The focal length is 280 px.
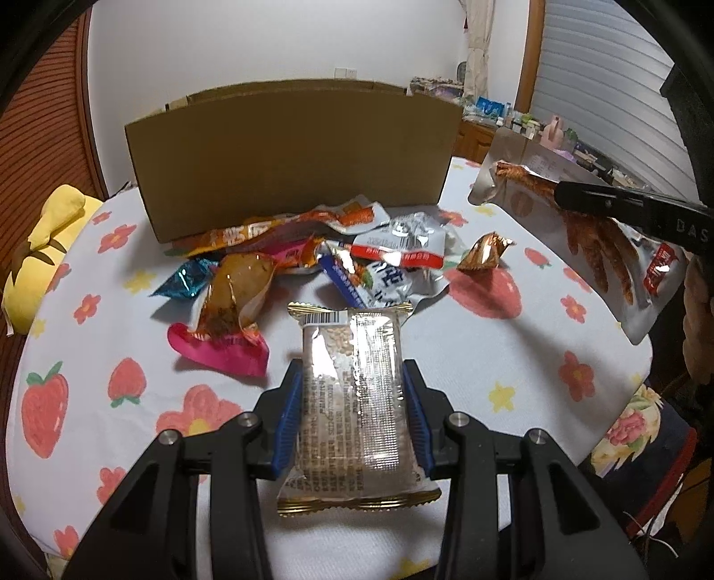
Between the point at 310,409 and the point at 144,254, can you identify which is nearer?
the point at 310,409

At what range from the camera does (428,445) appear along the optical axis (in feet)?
0.23

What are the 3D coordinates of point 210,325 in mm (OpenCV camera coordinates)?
(-81, 16, 138)

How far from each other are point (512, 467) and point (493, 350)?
117 mm

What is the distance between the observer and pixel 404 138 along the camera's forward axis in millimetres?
220

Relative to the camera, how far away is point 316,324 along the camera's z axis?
0.12 meters

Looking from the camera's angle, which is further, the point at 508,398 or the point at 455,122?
the point at 455,122

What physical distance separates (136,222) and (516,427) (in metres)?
0.41

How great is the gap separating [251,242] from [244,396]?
0.11 meters

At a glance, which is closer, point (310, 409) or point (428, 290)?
point (310, 409)

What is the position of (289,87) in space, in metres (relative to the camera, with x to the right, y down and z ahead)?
(-0.099, -0.317, 0.319)

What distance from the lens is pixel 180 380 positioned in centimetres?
13.2

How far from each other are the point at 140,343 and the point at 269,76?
2042mm

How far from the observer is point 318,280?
0.20 metres

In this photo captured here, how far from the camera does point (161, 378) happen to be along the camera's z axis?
13.0cm

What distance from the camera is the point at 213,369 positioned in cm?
14.1

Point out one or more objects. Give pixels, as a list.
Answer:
- clear cracker pack [352,401]

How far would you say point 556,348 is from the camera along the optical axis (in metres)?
0.17
